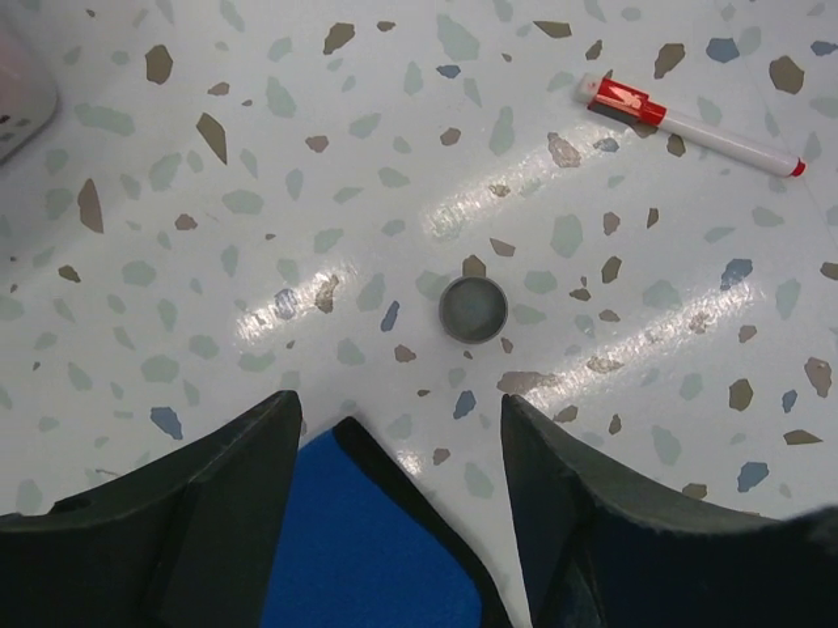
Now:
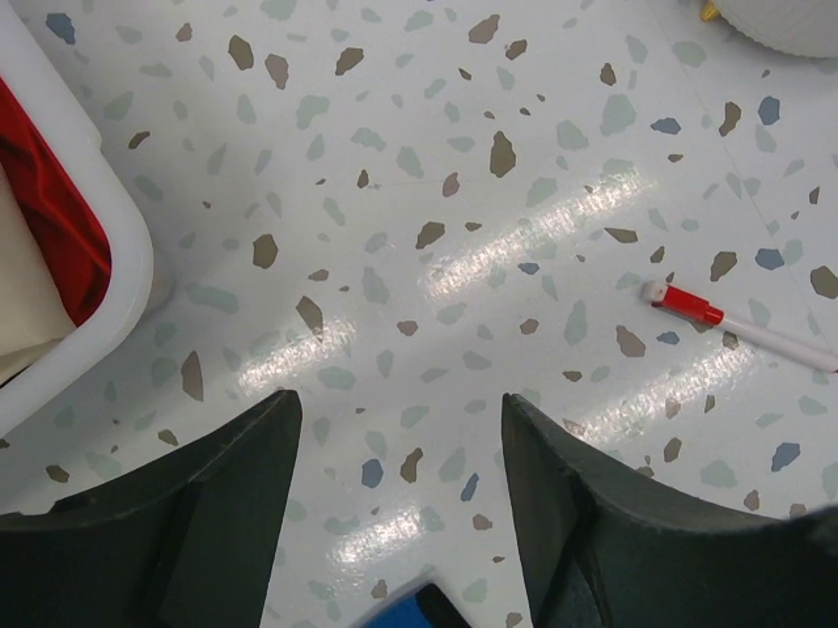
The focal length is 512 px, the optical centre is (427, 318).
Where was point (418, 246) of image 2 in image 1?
[326, 51]
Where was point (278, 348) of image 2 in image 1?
[180, 172]
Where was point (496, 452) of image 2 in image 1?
[418, 277]
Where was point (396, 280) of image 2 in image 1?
[302, 91]
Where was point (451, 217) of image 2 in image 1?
[362, 18]
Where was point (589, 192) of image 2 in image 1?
out of view
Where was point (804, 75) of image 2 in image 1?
out of view
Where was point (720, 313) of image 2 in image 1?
[662, 110]
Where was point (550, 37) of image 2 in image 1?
out of view
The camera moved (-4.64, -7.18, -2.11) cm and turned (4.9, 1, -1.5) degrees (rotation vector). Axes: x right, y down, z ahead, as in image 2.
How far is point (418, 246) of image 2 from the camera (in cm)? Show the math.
In image 1: (326, 51)
Lens distortion: small
Without the rotation = (326, 51) rotated by (-4.9, -1, 1.5) degrees = (327, 101)
Shift in y = 101 - 246 = -145 px
Pixels from centre = 101 - 318 = -217 px
Depth = (focal length · move down - pixels from centre · move ahead) / shift = (512 · (-7.18) - (-217) · (-2.11)) / (-145) = (-3676.16 - 457.87) / (-145) = -4134.03 / (-145) = 28.5 cm
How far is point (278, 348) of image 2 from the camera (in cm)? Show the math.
In image 1: (180, 172)
Lens distortion: small
Without the rotation = (180, 172) rotated by (-4.9, -1, 1.5) degrees = (178, 211)
Shift in y = 211 - 348 = -137 px
Pixels from centre = 211 - 318 = -107 px
Depth = (focal length · move down - pixels from centre · move ahead) / shift = (512 · (-7.18) - (-107) · (-2.11)) / (-137) = (-3676.16 - 225.77) / (-137) = -3901.93 / (-137) = 28.5 cm
